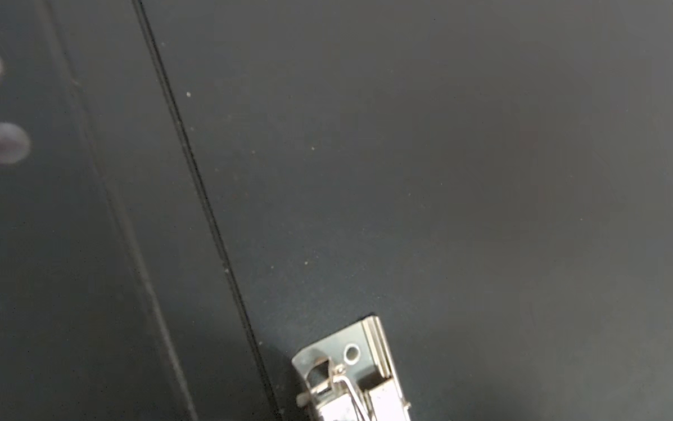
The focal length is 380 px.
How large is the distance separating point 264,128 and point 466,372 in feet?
0.316

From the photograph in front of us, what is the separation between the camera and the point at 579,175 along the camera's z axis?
0.533 ft

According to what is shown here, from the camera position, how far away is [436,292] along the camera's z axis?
0.393ft

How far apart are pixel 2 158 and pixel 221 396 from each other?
6.4 centimetres

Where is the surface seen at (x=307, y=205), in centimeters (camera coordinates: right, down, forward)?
(-0.8, -0.1, 10.3)

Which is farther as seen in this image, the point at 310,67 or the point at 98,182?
the point at 310,67

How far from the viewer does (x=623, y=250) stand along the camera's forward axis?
0.562 feet

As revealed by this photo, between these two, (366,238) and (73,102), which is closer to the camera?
(73,102)

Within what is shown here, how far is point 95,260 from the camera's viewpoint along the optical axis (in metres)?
0.078

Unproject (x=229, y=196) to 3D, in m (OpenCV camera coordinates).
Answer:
(-0.027, -0.003, 0.093)

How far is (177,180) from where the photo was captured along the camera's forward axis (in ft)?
0.289

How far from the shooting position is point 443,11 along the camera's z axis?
0.446 ft

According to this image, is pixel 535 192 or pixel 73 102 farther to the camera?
pixel 535 192

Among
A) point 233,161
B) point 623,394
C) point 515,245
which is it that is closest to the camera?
point 233,161

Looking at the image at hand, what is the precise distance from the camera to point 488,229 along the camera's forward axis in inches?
5.25

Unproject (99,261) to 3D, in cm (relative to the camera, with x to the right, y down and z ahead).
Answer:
(-5.0, 1.0, 7.8)

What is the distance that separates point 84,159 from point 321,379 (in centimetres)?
7.4

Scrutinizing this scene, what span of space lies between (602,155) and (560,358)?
3.48 inches

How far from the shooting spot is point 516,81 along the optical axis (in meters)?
0.150

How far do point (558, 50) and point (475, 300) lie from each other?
11.1cm

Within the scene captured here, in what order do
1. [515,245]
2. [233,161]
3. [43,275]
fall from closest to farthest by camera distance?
1. [43,275]
2. [233,161]
3. [515,245]

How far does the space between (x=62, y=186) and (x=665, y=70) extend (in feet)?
0.921

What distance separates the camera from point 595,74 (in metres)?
0.179
